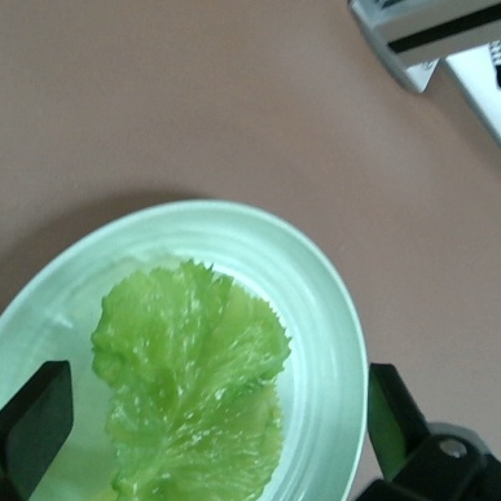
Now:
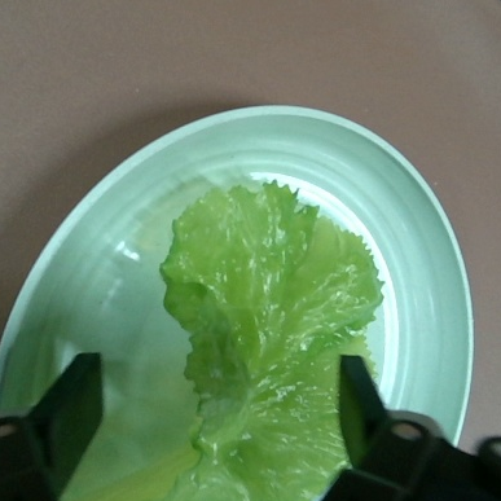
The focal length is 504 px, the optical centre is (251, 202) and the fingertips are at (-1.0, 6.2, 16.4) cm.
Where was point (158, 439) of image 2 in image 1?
[85, 481]
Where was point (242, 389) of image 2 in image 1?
[156, 438]
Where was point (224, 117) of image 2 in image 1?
[150, 212]
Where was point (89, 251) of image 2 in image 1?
[32, 324]
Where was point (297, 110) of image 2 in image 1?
[214, 204]
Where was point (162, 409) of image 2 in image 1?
[87, 456]
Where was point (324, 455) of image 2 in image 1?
[234, 489]
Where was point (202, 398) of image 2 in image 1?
[120, 446]
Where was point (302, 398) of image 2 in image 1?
[215, 441]
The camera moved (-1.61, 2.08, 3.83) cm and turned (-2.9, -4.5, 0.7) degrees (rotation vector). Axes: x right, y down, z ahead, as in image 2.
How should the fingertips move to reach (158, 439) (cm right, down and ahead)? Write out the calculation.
In image 1: (85, 481)
Lens distortion: small
With the camera's turn undone = (85, 481) rotated by (2.9, 4.5, -0.7) degrees = (135, 445)
Parallax in x = 135 - 158 = -23 px
Pixels from centre = 135 - 251 = -116 px
Depth = (focal length * move right - pixels from centre * move ahead) / parallax = (504 * (-1.61) - (-116) * 3.83) / (-23) = (-811.44 - (-444.28)) / (-23) = -367.16 / (-23) = 16.0 cm
Right of the camera = (x - centre x) * depth / focal length = (158 - 251) * 16.0 / 504 = -3.0 cm
Down from the camera = (y - centre y) * depth / focal length = (439 - 202) * 16.0 / 504 = 7.5 cm
From the fingertips = (right, down, depth) - fingertips = (-3.0, 7.5, 16.0) - (-1.0, 6.2, 16.4) = (-2.0, 1.3, -0.4) cm
Between the fingers? maybe
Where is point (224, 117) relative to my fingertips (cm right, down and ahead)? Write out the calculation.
In image 1: (150, 212)
Lens distortion: small
With the camera's turn undone = (150, 212) rotated by (2.9, 4.5, -0.7) degrees = (191, 187)
Parallax in y = 187 - 117 = 70 px
Pixels from centre = 187 - 202 = -15 px
Depth = (focal length * move down - pixels from centre * move ahead) / parallax = (504 * 2.08 - (-15) * 3.83) / 70 = (1048.32 - (-57.45)) / 70 = 1105.77 / 70 = 15.8 cm
Right of the camera = (x - centre x) * depth / focal length = (224 - 251) * 15.8 / 504 = -0.8 cm
Down from the camera = (y - centre y) * depth / focal length = (117 - 202) * 15.8 / 504 = -2.7 cm
From the fingertips = (right, down, depth) - fingertips = (-0.8, -2.7, 15.8) - (-1.0, 6.2, 16.4) = (0.2, -8.9, -0.6) cm
Between the fingers? no
